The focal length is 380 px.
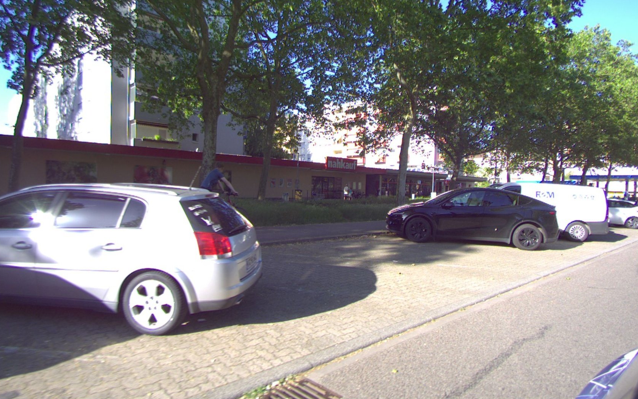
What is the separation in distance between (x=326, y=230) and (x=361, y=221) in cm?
337

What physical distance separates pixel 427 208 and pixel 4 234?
9.54 m

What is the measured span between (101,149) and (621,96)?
43.7 metres

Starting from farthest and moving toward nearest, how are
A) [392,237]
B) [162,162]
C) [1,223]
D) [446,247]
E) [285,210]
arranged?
[162,162]
[285,210]
[392,237]
[446,247]
[1,223]

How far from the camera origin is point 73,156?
24.6m

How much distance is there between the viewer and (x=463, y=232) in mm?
10869

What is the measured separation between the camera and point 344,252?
848 centimetres

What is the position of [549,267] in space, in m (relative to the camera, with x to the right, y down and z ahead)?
(4.73, 1.35, 8.05)

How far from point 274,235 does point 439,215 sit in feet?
15.5

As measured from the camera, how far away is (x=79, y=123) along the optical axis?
35.9 meters

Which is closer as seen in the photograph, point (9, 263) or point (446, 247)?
point (9, 263)

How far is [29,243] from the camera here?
3752mm

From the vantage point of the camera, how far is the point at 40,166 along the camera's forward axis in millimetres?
23341

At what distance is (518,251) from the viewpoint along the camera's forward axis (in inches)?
383

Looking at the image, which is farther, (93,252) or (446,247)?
(446,247)

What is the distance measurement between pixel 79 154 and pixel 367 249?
23988mm

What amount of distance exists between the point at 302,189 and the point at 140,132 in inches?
648

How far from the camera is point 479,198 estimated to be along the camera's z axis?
38.5 ft

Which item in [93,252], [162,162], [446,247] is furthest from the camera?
[162,162]

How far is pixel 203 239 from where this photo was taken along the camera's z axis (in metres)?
3.82

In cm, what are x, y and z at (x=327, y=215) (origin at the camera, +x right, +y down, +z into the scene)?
(32, 61, 1452)

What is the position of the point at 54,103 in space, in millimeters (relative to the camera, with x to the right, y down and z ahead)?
(-31983, -11186, 43829)

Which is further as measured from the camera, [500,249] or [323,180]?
[323,180]
